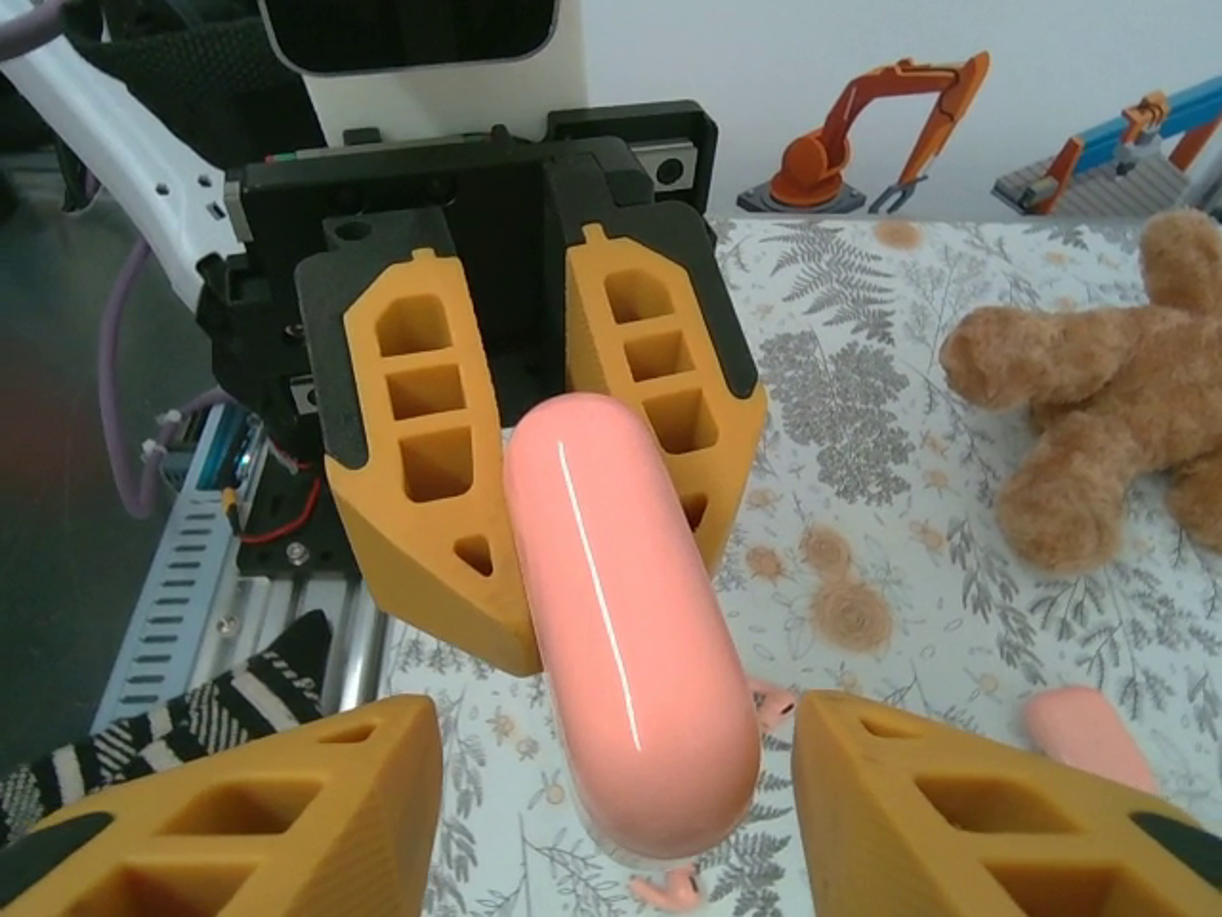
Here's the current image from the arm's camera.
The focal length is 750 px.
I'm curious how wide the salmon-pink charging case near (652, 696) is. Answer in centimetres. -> Somewhere near 2.1cm.
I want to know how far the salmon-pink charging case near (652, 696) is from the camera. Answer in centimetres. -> It's 7.9cm away.
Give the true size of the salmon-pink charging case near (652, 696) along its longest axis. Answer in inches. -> Around 2.3in, longest side.
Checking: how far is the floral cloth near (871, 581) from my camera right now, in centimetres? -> Close to 43.8cm.
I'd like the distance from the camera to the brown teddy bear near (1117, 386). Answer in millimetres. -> Depth: 452mm.
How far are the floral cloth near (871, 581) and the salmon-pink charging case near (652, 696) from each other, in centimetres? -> That's roughly 39.1cm.
